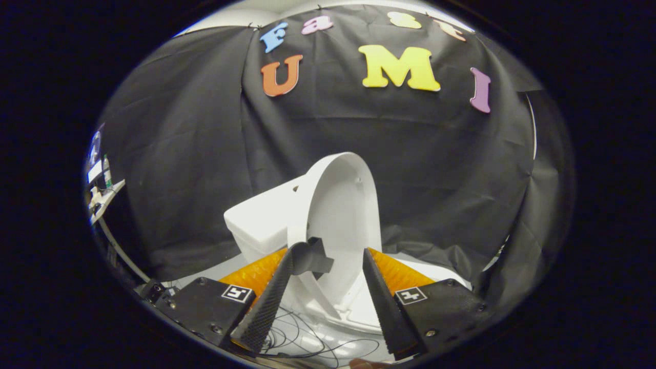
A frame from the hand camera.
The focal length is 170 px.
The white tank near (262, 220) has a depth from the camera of 23.5 centimetres.
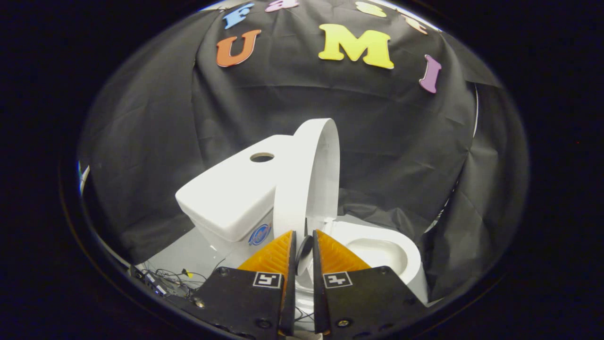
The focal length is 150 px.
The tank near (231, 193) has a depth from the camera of 18.1 centimetres.
